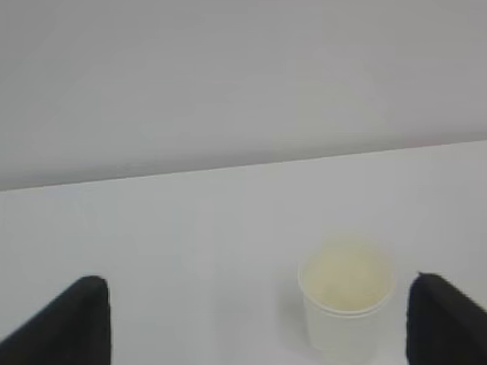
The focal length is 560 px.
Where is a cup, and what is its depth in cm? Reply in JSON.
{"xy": [346, 279], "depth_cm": 44.2}
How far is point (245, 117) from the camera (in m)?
0.642
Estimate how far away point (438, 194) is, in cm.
59.9
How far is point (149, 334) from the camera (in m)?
0.480
